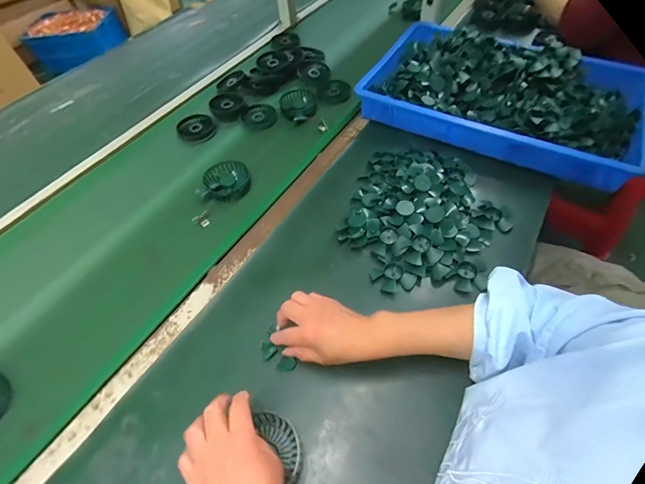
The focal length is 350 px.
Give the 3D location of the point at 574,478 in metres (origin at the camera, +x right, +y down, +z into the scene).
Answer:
(0.174, 0.163, 0.239)

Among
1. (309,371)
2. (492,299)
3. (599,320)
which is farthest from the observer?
(309,371)

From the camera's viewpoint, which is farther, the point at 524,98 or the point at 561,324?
the point at 524,98

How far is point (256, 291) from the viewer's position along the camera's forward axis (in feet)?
1.79

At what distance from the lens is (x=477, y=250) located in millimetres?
571

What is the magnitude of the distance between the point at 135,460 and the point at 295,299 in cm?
26.2

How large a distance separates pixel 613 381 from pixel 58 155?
1013mm

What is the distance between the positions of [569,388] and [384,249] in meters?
0.33

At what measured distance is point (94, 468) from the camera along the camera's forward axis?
429 millimetres

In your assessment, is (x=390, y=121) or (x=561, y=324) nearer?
(x=561, y=324)

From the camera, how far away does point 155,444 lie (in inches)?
16.93

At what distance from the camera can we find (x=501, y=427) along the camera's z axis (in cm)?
30.7

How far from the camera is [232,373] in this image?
1.616ft

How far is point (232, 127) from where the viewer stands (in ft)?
2.69

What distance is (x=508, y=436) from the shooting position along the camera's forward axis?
0.29 meters

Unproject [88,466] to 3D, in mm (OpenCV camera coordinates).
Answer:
(-278, 267, 431)

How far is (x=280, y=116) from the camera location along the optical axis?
0.82 meters

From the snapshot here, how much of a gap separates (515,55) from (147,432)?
0.94 meters

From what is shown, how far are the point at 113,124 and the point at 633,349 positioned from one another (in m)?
0.98

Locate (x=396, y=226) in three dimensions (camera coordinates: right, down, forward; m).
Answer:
(0.124, -0.026, 0.583)

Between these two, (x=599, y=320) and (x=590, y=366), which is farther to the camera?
(x=599, y=320)

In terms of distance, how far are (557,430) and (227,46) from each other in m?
1.14

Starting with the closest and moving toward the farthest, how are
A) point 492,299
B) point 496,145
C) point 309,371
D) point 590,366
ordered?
point 590,366 < point 492,299 < point 309,371 < point 496,145
